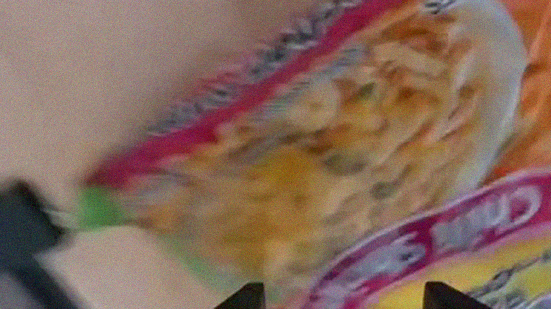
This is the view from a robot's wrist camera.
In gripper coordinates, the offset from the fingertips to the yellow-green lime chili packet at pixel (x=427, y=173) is 2cm right, 3cm up and 1cm forward.
